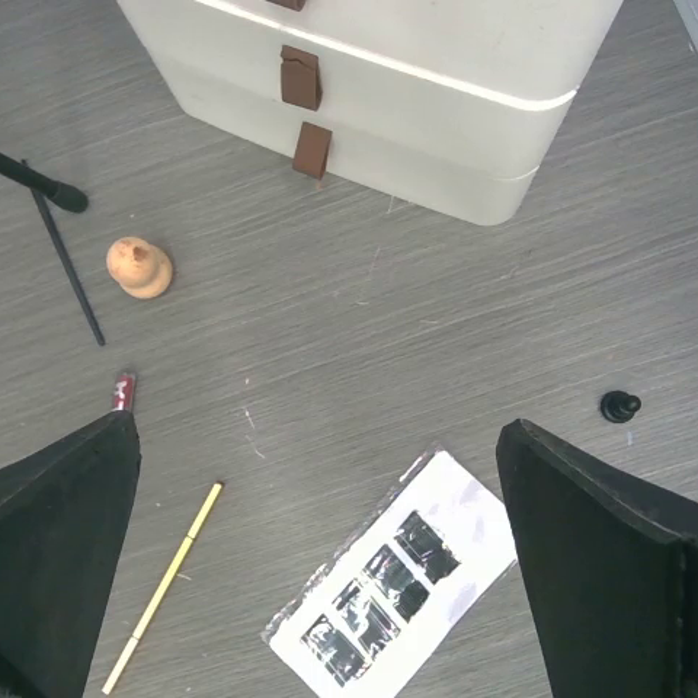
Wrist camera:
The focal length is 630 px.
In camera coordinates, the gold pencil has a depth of 41.9 centimeters.
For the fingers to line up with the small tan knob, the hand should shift 12.0 centimeters left.
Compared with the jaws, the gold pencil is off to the left.
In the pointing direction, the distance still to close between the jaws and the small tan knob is 22.7 centimeters.
